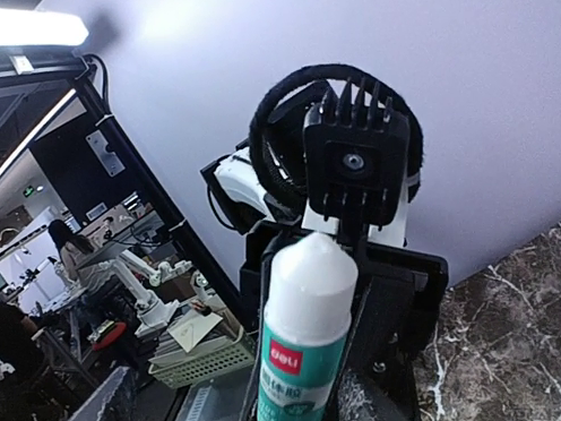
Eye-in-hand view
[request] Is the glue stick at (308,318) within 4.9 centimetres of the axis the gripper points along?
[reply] Yes
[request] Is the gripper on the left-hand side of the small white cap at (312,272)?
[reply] Yes
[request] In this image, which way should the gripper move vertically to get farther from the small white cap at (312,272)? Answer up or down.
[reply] down
